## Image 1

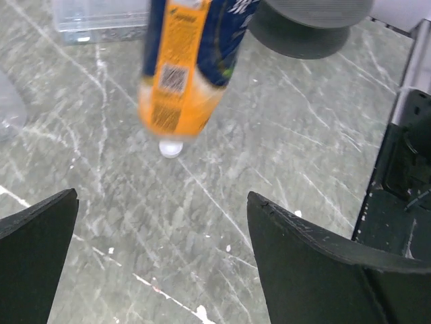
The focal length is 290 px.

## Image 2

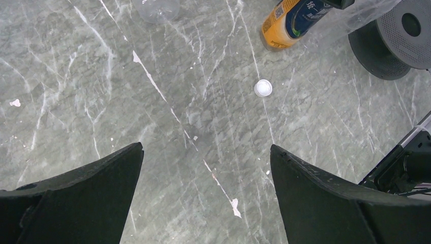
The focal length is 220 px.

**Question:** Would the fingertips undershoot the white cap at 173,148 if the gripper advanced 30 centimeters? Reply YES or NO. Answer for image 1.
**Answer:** NO

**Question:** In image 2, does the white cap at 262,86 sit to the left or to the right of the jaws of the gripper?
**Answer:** right

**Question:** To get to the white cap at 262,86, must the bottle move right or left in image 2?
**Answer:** right

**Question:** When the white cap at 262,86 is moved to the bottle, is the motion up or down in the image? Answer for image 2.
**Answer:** up

